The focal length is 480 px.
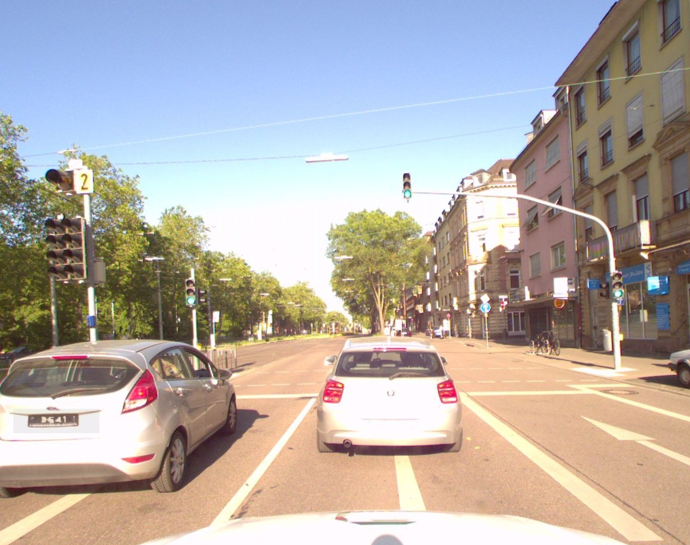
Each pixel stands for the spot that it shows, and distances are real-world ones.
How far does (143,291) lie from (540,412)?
184 feet

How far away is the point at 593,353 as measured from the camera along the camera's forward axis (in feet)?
68.5

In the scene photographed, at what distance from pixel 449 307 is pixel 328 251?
1879cm

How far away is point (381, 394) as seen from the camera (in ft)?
18.9

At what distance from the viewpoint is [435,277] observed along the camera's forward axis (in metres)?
78.5

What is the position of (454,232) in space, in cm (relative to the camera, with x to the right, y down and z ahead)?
(1400, -474, 6139)

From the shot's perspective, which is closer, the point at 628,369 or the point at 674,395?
the point at 674,395

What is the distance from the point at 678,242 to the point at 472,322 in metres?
36.5

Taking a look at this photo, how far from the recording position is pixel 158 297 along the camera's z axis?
193ft

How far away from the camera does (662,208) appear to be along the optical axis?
18.2m

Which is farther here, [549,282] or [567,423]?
[549,282]

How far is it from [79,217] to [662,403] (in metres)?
11.2

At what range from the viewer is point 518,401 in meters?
9.38

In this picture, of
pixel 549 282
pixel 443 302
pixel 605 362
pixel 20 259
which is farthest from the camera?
pixel 443 302

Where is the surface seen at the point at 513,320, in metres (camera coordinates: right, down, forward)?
(17.37, 4.94, 48.30)

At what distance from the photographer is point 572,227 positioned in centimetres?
2617

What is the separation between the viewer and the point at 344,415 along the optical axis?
5.28 metres

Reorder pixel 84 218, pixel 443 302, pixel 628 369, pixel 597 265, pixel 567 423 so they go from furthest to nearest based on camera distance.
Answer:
1. pixel 443 302
2. pixel 597 265
3. pixel 628 369
4. pixel 84 218
5. pixel 567 423

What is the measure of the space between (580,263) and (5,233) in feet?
128

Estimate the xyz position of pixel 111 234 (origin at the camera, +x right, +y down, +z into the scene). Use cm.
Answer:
(-2068, -314, 4484)

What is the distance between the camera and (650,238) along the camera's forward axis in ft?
60.0

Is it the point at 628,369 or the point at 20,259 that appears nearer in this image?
the point at 628,369

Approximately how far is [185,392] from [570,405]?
7.12 m
